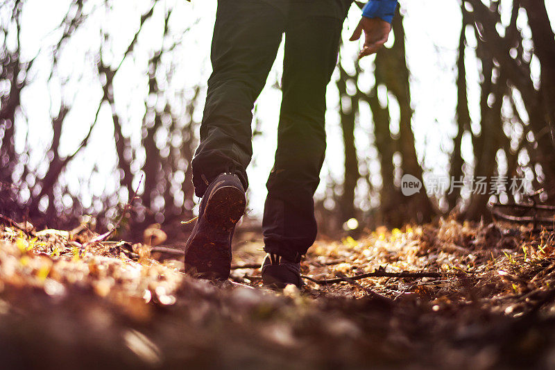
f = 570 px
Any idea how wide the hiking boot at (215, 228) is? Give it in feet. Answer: Roughly 0.3 feet.
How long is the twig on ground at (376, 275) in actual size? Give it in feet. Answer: Roughly 1.3 feet.
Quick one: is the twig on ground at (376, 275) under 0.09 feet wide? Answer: Yes.
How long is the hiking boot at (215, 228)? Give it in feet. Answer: Roughly 0.9 feet.
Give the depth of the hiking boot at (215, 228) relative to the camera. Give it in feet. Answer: Roughly 4.6 feet.
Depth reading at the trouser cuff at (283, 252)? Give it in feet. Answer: Roughly 5.2 feet.
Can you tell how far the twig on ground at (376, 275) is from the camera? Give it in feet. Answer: Roughly 5.1 feet.
